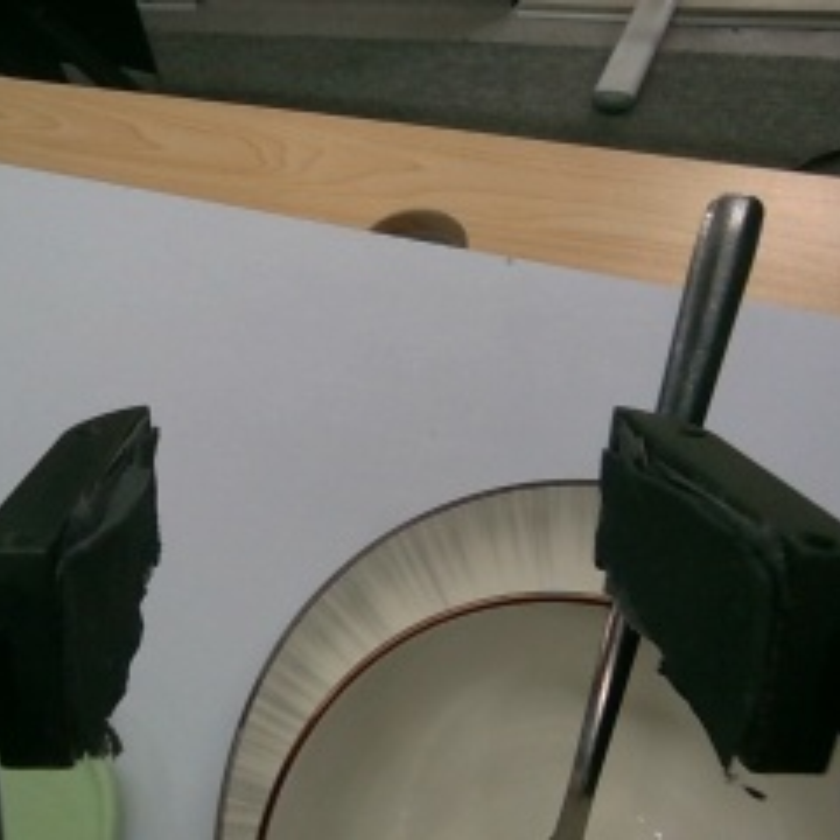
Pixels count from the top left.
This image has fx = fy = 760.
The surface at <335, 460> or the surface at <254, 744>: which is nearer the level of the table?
the surface at <335, 460>

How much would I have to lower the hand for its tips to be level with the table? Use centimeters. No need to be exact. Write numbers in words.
fourteen centimetres

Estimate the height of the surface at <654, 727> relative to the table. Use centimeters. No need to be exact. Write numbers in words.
three centimetres

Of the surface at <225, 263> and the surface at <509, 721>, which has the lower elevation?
the surface at <225, 263>

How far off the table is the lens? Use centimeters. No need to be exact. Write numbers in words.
twenty-three centimetres

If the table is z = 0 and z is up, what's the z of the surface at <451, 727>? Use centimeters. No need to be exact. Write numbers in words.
four centimetres

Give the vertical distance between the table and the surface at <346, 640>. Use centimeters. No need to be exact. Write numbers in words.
two centimetres

